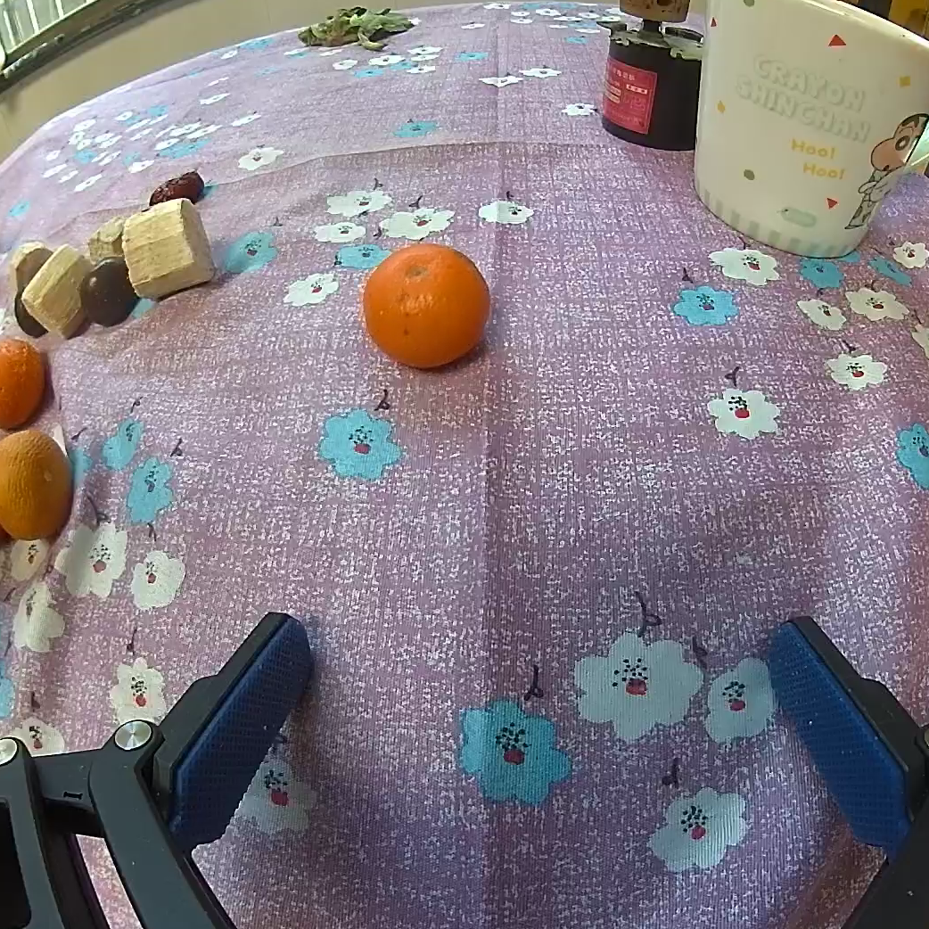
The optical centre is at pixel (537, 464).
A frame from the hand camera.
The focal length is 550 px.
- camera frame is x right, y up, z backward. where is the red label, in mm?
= 53, 175, -211
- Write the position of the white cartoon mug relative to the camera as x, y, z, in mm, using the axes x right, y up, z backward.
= 90, 116, -136
